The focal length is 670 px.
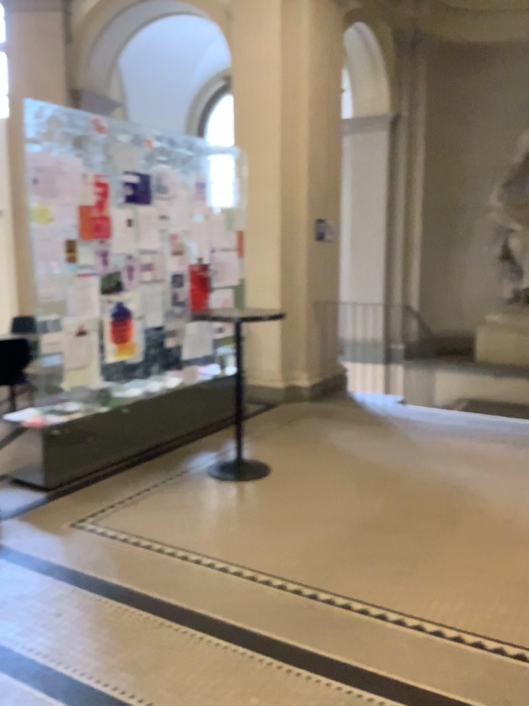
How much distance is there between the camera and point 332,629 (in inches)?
106

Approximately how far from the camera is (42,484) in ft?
13.8

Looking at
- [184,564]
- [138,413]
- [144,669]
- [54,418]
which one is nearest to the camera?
[144,669]

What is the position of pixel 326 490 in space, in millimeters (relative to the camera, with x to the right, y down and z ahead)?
(397, 879, 4264)

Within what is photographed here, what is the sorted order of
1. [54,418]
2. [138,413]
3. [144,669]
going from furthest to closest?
[138,413] → [54,418] → [144,669]

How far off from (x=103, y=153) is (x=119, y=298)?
0.98 metres

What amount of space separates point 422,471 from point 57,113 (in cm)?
331

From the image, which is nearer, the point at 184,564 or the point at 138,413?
the point at 184,564

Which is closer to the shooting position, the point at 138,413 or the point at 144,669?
the point at 144,669

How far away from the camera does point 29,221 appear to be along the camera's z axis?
4.00 m

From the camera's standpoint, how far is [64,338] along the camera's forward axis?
166 inches

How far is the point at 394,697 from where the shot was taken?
7.49 ft

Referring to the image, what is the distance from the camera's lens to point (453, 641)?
2.61 metres

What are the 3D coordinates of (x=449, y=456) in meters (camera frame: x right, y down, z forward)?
(1.35, 0.75, 4.86)

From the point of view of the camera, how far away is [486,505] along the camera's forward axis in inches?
156

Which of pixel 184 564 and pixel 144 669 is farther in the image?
pixel 184 564

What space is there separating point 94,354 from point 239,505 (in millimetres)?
1466

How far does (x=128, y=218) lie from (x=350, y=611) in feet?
10.0

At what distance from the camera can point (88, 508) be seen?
394 cm

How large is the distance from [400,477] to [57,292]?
2539mm

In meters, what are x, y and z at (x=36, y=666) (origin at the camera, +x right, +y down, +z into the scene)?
(-0.85, 1.16, 2.45)

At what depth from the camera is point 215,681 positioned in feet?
7.77

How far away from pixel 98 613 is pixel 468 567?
68.6 inches
